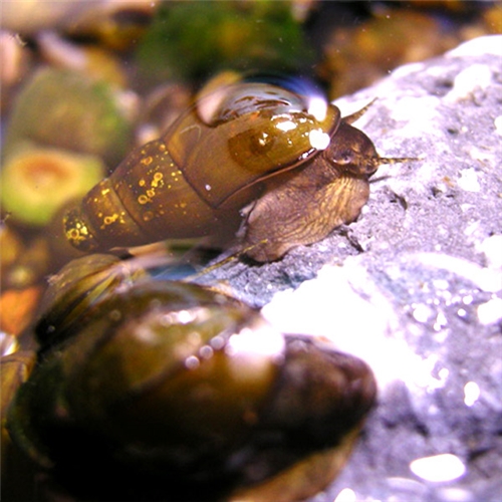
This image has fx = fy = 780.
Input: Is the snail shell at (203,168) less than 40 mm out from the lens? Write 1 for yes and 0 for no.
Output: 0
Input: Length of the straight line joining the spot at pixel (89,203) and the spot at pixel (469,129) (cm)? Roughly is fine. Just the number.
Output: 3
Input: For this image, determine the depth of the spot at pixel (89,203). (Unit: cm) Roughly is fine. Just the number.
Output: 7
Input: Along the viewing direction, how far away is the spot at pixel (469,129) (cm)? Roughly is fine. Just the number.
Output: 6
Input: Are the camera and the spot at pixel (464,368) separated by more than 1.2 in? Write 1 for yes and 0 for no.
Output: 1
